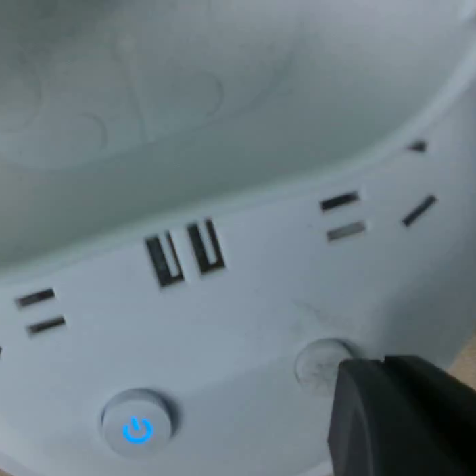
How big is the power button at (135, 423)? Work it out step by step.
True size ≈ 1.5 cm
Edge pixels: (102, 430), (169, 417)
Size in the image = sqrt((169 - 102)^2 + (430 - 417)^2) = 68 px
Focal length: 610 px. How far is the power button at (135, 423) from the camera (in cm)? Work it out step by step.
Distance = focal length * true size / size in the image = 610 * 1.5 / 68 = 13.5 cm
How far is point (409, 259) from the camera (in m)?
0.129
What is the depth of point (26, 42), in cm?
11.2
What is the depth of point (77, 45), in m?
0.113
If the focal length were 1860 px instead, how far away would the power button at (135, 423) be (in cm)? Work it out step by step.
Distance = focal length * true size / size in the image = 1860 * 1.5 / 68 = 41.0 cm
